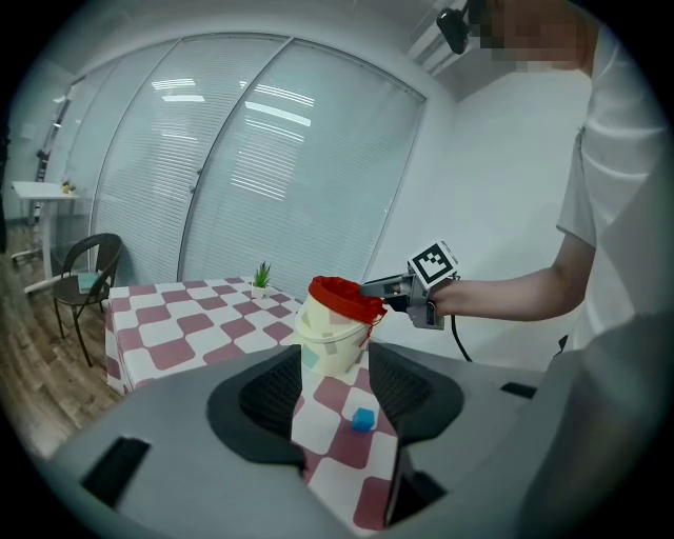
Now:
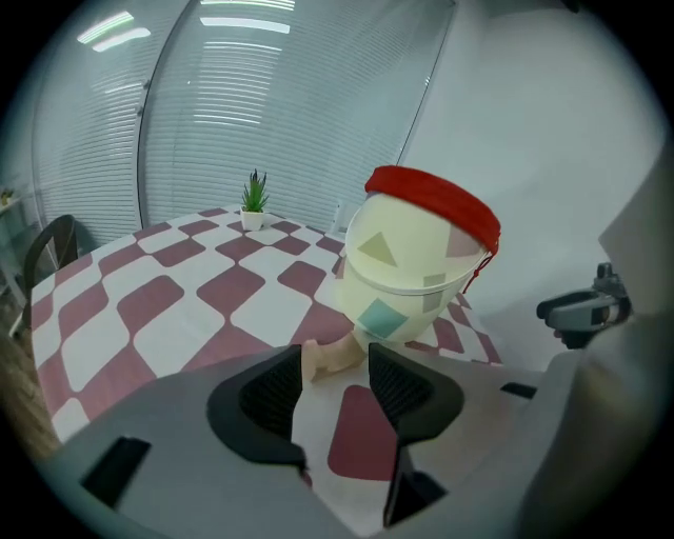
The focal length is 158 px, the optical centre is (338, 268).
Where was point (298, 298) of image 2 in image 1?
[271, 341]
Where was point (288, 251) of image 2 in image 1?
[275, 314]
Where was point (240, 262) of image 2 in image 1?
[245, 316]
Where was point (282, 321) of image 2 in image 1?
[258, 348]
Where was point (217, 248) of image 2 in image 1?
[233, 306]
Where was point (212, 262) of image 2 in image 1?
[230, 313]
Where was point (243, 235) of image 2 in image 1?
[251, 300]
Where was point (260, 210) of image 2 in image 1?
[264, 286]
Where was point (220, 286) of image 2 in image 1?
[232, 326]
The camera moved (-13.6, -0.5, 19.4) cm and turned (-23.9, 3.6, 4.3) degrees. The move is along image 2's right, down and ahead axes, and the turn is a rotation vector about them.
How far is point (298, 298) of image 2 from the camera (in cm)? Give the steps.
Same point in image 1: (271, 341)
Lens distortion: too large to triangulate
Estimated depth ≈ 21.2 cm
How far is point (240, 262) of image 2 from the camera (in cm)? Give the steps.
Same point in image 1: (245, 316)
Lens distortion: too large to triangulate
Estimated depth ≈ 23.5 cm
